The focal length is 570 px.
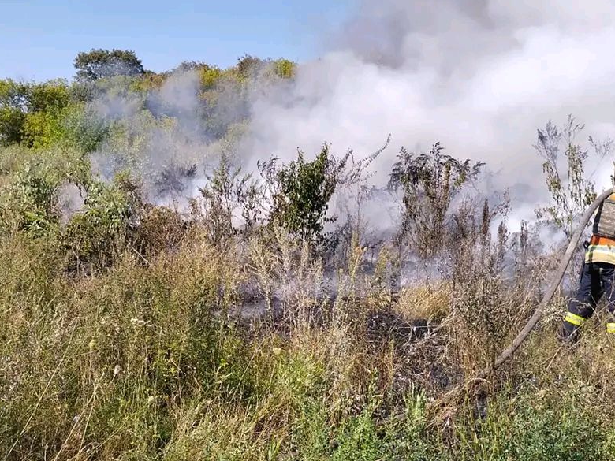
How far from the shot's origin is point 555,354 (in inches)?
134

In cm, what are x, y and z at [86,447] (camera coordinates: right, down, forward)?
(-101, 99, 266)

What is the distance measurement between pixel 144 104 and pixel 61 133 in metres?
2.28

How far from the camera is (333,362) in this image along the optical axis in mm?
3267

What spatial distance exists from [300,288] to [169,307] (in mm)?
947

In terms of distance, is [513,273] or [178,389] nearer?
[178,389]

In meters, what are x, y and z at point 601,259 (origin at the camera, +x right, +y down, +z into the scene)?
(2.57, 0.25, 4.92)

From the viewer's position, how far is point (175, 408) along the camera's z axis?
2936 millimetres

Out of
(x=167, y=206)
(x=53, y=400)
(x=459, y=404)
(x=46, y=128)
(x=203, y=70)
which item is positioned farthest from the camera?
(x=203, y=70)

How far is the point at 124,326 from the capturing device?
3.31 metres

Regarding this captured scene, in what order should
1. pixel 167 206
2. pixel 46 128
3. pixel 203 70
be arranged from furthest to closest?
1. pixel 203 70
2. pixel 46 128
3. pixel 167 206

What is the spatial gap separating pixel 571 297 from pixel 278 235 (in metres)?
3.03

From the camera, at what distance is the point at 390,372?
3.42m

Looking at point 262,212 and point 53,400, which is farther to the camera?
point 262,212

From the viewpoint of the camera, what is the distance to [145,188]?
7.59 m

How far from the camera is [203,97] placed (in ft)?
54.9

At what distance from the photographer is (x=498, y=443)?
102 inches

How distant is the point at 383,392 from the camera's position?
3.33m

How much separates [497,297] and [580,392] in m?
0.89

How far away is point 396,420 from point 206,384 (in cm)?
104

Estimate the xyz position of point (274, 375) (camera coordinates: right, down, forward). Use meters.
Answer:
(-0.19, 0.84, 3.35)

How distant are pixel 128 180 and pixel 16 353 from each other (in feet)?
12.7

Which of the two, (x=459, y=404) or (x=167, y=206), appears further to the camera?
(x=167, y=206)
